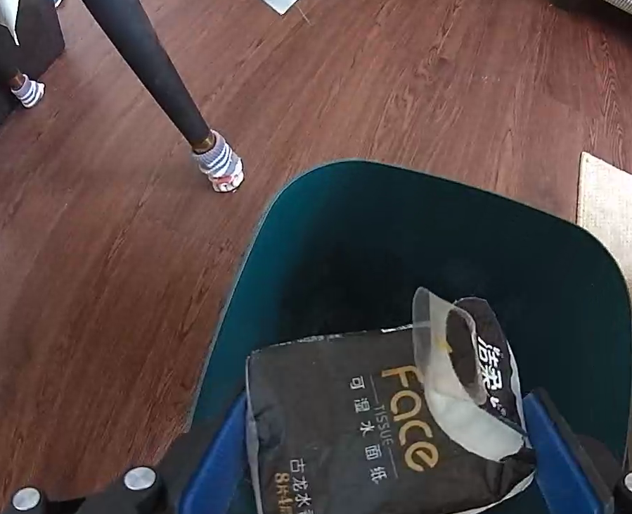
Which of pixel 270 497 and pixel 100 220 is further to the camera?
pixel 100 220

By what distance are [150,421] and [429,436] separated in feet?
1.475

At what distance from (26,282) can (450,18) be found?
0.916m

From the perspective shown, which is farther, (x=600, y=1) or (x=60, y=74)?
(x=600, y=1)

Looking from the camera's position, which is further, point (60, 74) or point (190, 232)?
point (60, 74)

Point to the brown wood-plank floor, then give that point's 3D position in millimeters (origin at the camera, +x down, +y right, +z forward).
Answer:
(427, 60), at (-361, 191, 711)

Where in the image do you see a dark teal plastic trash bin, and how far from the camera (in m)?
(610, 293), 0.218 m

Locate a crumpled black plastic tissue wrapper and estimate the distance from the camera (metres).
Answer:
(384, 434), 0.098 metres

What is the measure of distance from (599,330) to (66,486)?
584 mm

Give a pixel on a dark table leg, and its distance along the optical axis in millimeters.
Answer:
(132,24), 326 millimeters

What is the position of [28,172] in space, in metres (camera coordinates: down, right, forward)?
(-0.151, -0.515, 0.629)

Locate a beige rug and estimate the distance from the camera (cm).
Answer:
[623, 207], 56.4 cm

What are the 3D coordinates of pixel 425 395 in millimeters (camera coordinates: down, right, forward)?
(33, 26, 97)

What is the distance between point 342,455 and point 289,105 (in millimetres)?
634

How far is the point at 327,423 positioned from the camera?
10.2 cm

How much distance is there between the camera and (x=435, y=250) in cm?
30.3

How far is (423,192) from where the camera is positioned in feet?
0.837

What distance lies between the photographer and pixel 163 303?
520 mm

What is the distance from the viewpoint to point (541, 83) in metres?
0.691

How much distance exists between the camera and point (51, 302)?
20.66 inches

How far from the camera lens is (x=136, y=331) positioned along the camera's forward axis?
1.656 ft

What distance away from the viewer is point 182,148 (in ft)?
2.060
